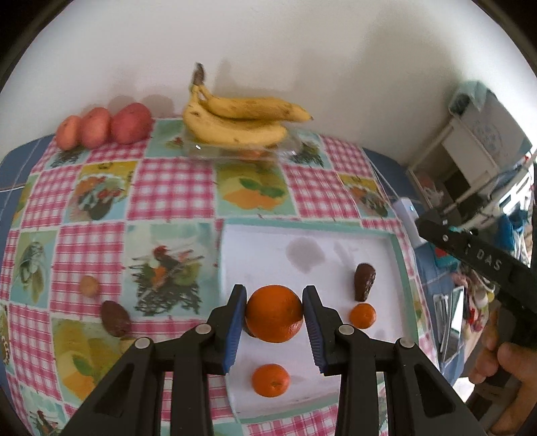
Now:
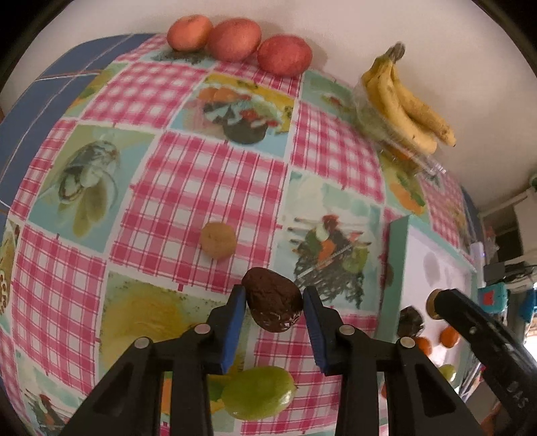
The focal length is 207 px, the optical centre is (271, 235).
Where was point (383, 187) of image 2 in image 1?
[215, 202]
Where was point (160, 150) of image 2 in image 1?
[60, 240]
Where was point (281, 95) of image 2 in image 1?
[128, 163]
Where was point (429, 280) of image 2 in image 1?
[302, 267]
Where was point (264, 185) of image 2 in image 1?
[112, 243]
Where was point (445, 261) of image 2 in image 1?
[332, 238]
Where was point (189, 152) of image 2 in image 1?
[73, 236]
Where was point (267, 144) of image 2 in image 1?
[113, 212]
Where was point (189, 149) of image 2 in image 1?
[73, 234]
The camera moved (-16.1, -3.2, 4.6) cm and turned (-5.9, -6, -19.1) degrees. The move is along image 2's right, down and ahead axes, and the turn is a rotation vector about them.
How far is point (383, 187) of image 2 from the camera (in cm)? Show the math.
In image 1: (215, 202)
Lens distortion: too large to triangulate
Depth ≈ 22.4 cm
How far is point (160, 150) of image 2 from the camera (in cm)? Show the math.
In image 1: (60, 240)
Lens distortion: too large to triangulate
Depth ≈ 14.9 cm
